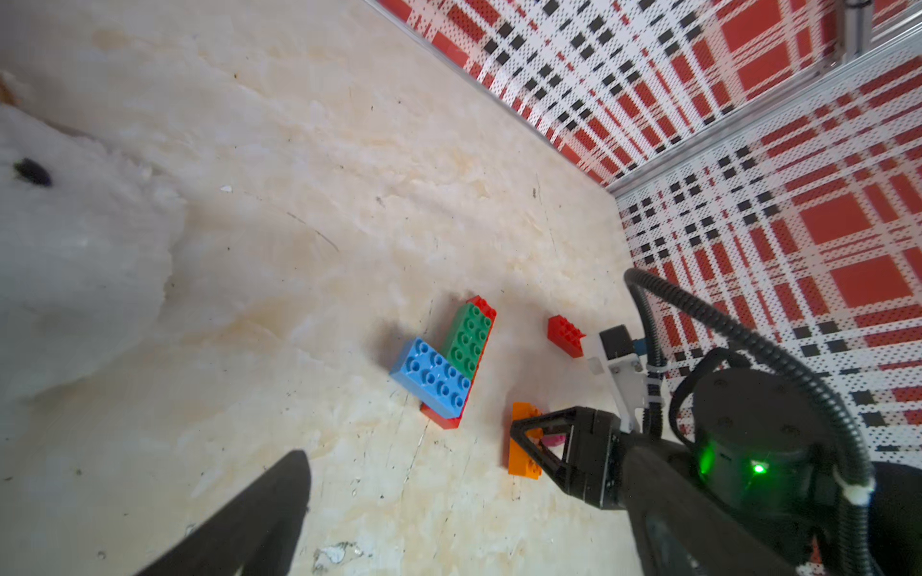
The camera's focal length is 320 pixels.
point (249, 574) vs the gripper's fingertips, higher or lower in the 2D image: Lower.
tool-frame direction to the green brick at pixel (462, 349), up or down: Down.
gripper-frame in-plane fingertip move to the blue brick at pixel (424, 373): 0.032 meters left / 0.083 meters down.
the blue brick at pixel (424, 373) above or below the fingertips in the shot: Above.
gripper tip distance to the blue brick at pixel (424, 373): 0.160 meters.
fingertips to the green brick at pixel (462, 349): 0.193 meters.
